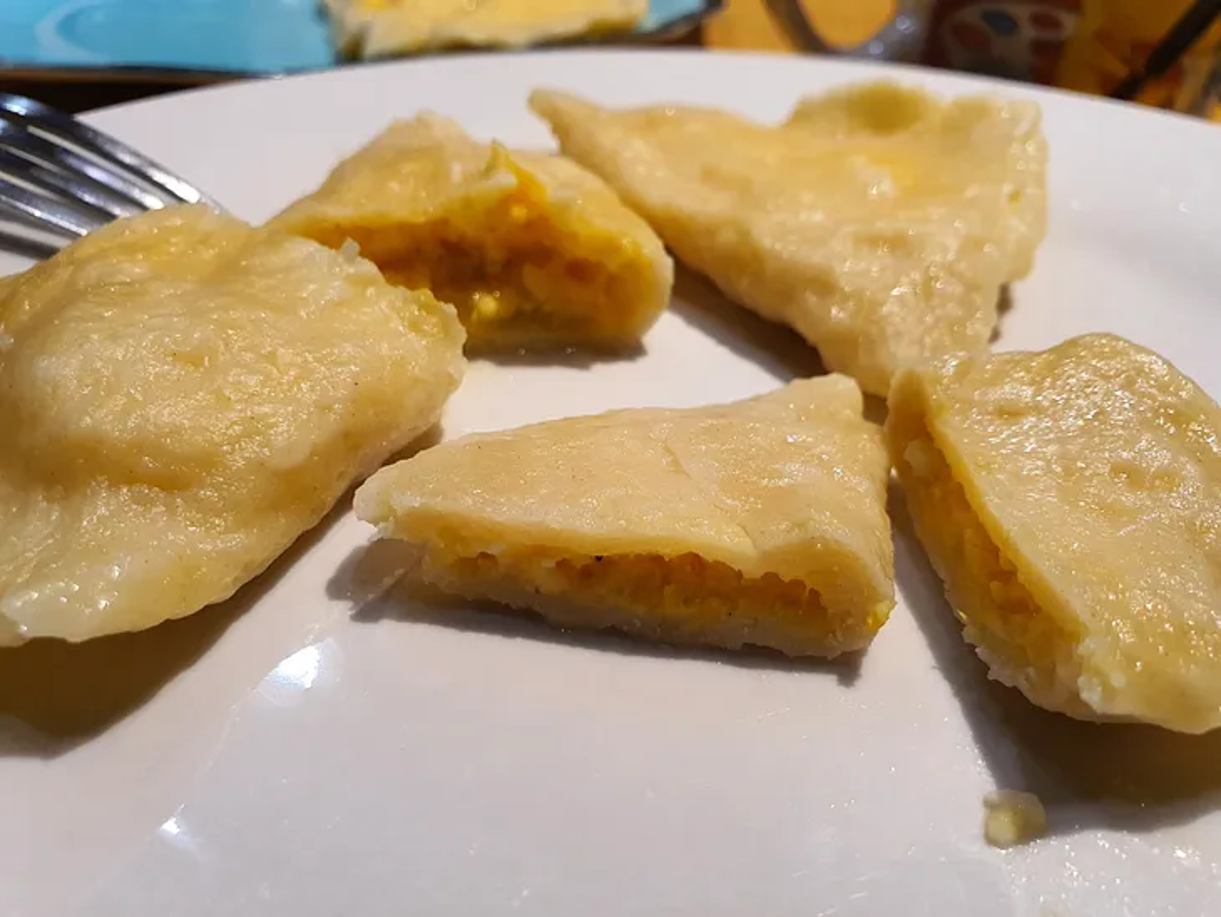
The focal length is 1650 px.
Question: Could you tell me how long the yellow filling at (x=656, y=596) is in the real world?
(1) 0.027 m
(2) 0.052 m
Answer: 2

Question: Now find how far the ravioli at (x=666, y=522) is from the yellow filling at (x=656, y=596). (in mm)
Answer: 9 mm

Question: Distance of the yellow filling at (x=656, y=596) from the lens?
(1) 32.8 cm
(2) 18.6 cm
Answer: 2

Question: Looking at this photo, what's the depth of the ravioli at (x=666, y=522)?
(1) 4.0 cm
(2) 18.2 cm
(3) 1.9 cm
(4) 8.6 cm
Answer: 2

